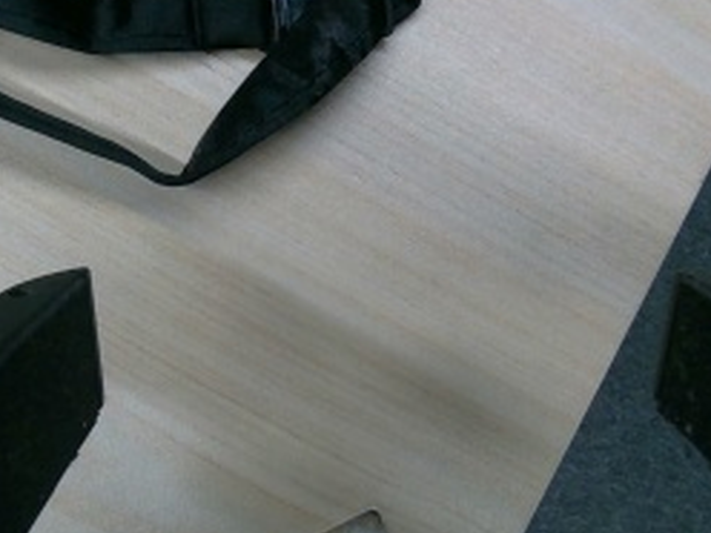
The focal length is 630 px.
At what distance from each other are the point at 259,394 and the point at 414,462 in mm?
35

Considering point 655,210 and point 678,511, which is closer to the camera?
point 655,210

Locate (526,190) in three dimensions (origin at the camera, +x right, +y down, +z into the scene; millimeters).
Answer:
(36, -16, 133)

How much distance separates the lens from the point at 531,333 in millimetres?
132

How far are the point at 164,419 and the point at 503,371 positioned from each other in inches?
2.74

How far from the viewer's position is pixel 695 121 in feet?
0.448

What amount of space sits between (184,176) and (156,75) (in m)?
0.026

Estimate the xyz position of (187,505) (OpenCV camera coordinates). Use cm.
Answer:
(-3.4, 4.8, 12.4)

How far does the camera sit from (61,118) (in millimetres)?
123

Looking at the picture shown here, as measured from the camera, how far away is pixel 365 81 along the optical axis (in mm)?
130

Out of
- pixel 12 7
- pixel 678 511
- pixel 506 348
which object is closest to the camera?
pixel 12 7

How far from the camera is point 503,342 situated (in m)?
0.131

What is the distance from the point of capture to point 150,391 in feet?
0.406

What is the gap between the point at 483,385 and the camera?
130mm

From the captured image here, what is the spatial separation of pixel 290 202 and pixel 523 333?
0.181ft

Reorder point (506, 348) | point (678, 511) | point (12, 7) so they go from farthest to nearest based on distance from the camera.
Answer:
point (678, 511), point (506, 348), point (12, 7)

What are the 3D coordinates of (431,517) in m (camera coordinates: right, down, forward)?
(0.015, 0.051, 0.129)

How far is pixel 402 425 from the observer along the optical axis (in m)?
0.129

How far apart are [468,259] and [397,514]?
54 millimetres

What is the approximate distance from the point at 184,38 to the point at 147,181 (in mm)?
29

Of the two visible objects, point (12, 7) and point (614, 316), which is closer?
point (12, 7)

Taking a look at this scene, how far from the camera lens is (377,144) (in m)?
0.130

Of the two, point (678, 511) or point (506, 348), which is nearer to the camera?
point (506, 348)
